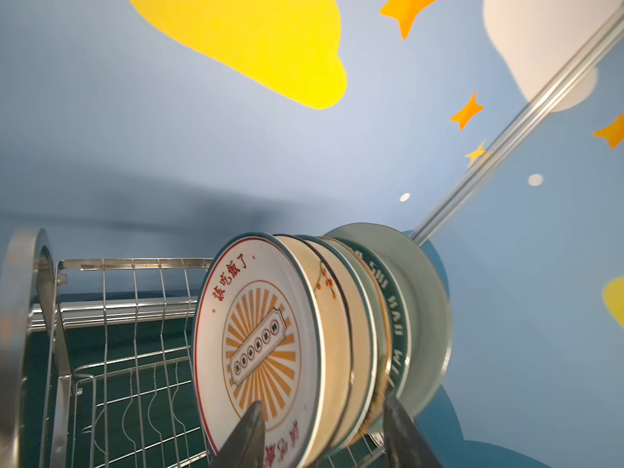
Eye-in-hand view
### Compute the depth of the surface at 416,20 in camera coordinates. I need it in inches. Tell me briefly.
Close to 13.6 in.

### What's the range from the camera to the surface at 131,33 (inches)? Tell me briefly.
I'd estimate 10.4 in.

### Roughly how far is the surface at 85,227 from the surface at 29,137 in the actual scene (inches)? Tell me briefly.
5.0 in

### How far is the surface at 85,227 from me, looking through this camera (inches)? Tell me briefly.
The depth is 15.0 in.

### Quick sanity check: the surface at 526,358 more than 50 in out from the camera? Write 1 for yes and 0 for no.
0

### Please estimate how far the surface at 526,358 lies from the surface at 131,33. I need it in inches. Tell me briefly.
I get 33.1 in.

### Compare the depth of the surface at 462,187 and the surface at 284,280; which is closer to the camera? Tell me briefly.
It's the surface at 284,280.

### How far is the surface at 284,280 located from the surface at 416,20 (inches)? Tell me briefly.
Close to 14.0 in.

